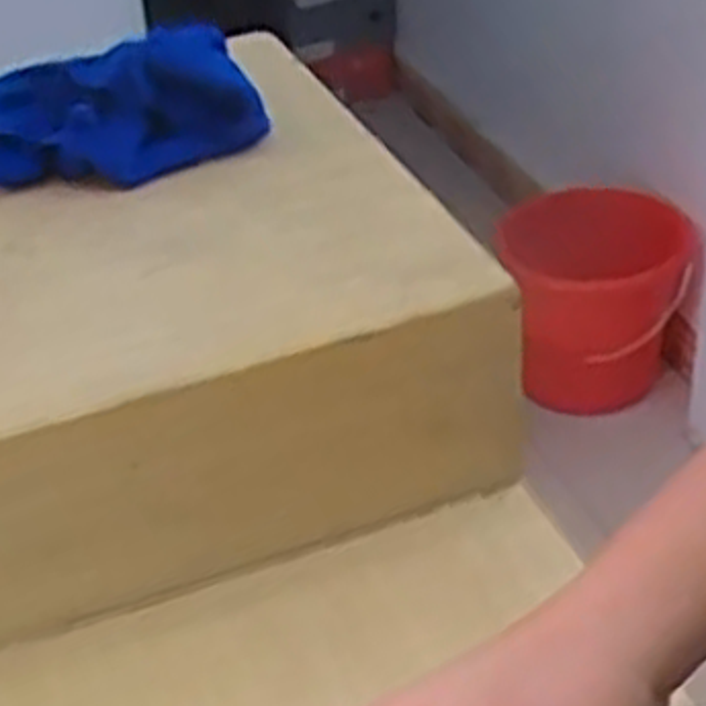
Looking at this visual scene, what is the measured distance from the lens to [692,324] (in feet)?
6.23

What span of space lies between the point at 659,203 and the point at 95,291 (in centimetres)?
150.0

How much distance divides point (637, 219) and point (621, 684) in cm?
160.9

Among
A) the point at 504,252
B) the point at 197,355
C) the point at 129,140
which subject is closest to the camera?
the point at 197,355

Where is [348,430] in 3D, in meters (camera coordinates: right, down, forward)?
(-0.002, 0.031, 0.526)

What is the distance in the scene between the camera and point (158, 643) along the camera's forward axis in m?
0.51

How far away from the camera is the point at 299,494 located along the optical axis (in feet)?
1.75

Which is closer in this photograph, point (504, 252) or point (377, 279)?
point (377, 279)

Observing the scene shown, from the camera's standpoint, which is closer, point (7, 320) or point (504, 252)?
point (7, 320)

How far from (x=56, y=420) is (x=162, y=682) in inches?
4.29

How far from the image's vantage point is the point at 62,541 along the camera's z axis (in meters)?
0.50

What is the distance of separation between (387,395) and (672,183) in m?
1.52

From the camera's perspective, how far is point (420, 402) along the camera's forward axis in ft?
1.75

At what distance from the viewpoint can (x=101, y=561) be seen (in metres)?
0.51

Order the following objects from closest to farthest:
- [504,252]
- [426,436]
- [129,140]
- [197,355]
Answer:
1. [197,355]
2. [426,436]
3. [129,140]
4. [504,252]

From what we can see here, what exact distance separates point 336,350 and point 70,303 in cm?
11.0

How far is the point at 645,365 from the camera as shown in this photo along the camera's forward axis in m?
1.95

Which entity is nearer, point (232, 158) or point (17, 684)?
point (17, 684)

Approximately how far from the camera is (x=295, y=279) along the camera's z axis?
528 millimetres

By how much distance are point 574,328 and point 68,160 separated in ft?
4.31

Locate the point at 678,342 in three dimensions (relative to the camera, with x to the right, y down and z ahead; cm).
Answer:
(47.4, -1.4, 194.8)

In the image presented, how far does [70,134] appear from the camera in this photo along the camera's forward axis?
1.964 ft

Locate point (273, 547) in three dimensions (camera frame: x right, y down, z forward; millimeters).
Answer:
(-33, 80, 542)
